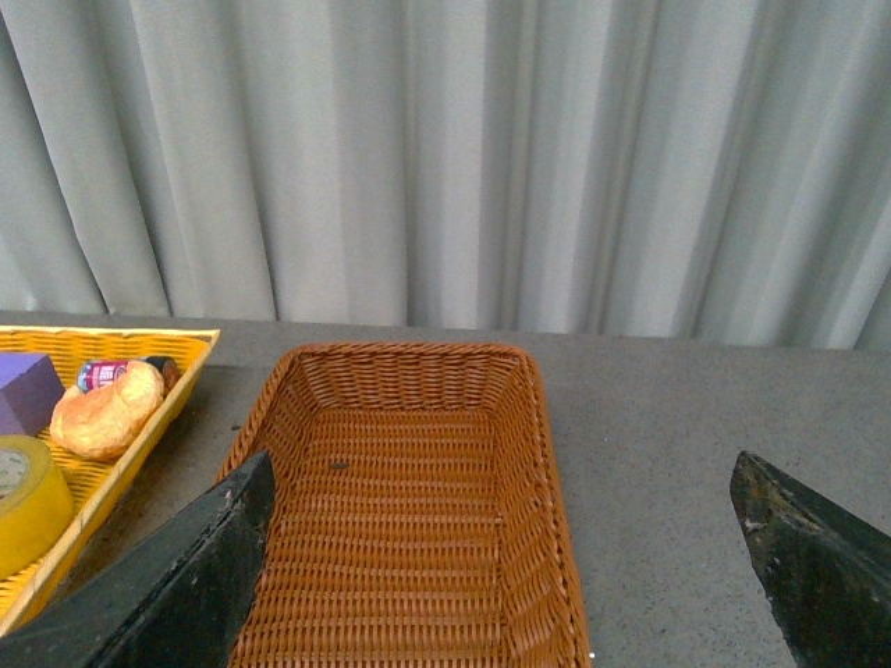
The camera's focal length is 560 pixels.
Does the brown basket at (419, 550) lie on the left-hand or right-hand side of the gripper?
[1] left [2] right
[1]
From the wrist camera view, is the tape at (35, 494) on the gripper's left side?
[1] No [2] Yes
[2]
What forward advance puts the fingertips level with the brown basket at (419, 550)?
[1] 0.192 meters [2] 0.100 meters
[1]
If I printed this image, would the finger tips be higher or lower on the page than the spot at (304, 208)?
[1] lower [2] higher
[1]
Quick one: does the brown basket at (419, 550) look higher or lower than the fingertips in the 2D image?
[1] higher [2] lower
[2]
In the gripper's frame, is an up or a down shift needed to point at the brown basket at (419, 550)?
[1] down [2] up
[1]
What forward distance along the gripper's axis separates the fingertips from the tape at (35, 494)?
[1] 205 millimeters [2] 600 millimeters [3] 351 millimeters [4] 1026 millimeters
[1]
